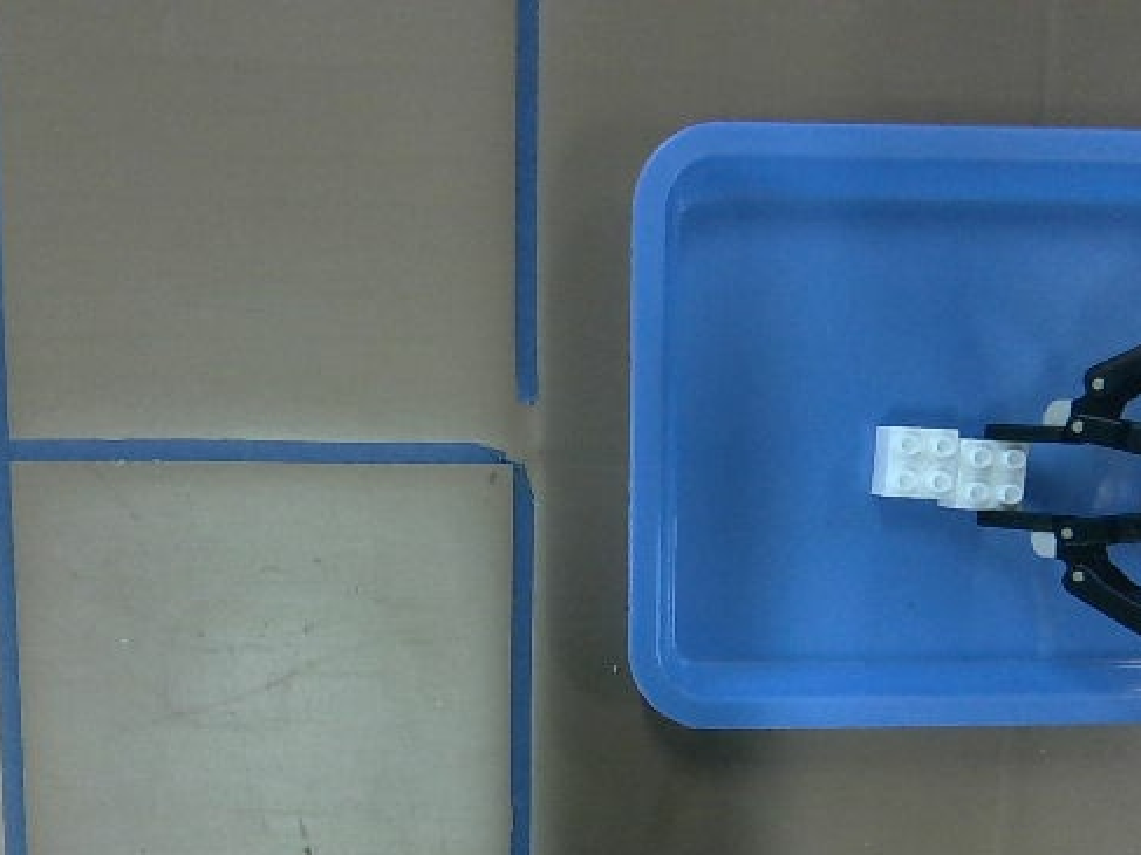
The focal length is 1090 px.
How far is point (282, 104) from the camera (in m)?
0.484
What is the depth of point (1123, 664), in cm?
53.0
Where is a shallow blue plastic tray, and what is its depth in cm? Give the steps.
Position in the image: (781, 350)
Edge pixels: (962, 127), (962, 722)
Apparent size = 722 - 127 = 595 px
Actual size ~ 26.4 cm
Distance = focal length * actual size / apparent size = 1090 * 26.4 / 595 = 48.4 cm
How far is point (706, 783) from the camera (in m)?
0.530
